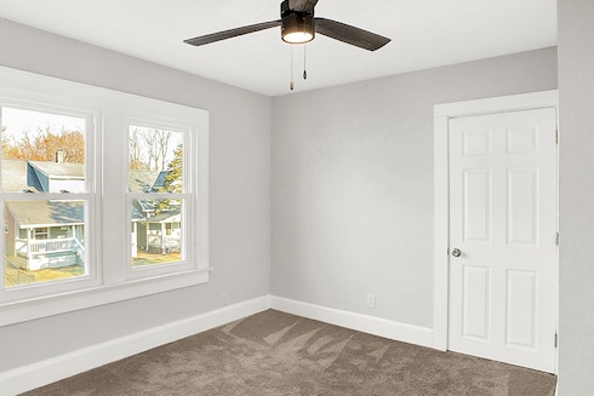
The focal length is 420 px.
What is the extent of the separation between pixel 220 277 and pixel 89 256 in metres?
1.41

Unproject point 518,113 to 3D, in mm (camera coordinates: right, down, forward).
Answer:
(1746, -670, 3429)

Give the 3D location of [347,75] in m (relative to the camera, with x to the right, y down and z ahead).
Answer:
(0.47, -1.16, 4.06)

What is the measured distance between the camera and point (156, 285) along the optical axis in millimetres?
3671

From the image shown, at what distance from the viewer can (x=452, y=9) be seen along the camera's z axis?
264 centimetres

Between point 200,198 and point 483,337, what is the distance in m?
2.79

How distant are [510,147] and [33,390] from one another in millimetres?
3938

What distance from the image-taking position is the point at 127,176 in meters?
3.44

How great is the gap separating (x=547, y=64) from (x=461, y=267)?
5.65ft

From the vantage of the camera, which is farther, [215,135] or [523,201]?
[215,135]

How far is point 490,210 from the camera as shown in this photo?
3.55 metres

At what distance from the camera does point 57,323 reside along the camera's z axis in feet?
9.81

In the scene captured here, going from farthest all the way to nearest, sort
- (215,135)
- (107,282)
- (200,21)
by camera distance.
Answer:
1. (215,135)
2. (107,282)
3. (200,21)

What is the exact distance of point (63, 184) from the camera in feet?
10.1

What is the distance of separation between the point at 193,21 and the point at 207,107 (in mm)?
1429

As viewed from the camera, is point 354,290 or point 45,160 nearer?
point 45,160

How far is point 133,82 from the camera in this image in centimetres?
349

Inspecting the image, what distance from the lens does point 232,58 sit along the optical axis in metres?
3.52

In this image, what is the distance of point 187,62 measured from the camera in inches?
143

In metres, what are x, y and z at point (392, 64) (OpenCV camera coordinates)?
(0.82, -1.16, 3.73)

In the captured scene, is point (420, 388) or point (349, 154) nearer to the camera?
point (420, 388)

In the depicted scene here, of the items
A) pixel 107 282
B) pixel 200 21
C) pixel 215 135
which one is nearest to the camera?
pixel 200 21

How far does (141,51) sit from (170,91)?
0.50 metres
